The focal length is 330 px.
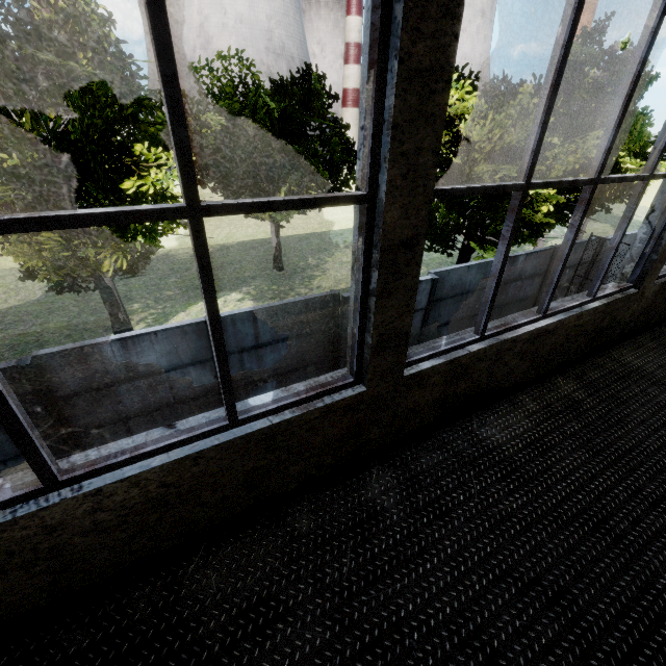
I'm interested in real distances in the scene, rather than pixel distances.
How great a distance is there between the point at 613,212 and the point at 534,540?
4724cm

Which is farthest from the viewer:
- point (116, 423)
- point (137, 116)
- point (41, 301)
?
point (41, 301)

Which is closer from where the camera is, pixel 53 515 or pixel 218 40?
pixel 53 515

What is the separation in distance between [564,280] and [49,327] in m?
20.5

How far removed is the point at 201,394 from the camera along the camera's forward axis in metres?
7.39

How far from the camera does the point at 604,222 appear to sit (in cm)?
3234

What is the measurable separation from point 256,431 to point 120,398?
19.0 ft

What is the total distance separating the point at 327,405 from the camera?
2.33m

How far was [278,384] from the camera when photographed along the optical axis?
8.34 m

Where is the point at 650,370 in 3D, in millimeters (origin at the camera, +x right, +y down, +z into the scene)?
(4076, 487, 4270)

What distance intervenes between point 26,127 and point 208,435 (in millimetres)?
9544

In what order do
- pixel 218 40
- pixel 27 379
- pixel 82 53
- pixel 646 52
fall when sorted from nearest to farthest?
pixel 646 52 < pixel 27 379 < pixel 82 53 < pixel 218 40

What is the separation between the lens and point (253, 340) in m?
7.39

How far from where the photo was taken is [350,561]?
2307 millimetres

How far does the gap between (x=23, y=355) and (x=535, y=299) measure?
1867cm

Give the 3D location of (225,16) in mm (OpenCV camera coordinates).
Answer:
(-16627, -48916, 51406)

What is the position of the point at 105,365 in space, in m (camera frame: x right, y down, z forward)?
(-4.17, 0.60, 6.10)

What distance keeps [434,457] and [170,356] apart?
18.1 ft

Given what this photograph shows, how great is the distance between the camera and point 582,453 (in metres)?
3.14

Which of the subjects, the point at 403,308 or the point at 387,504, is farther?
the point at 387,504

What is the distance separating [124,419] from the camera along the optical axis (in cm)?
678

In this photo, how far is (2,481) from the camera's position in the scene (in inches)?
69.7

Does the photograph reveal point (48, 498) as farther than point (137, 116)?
No
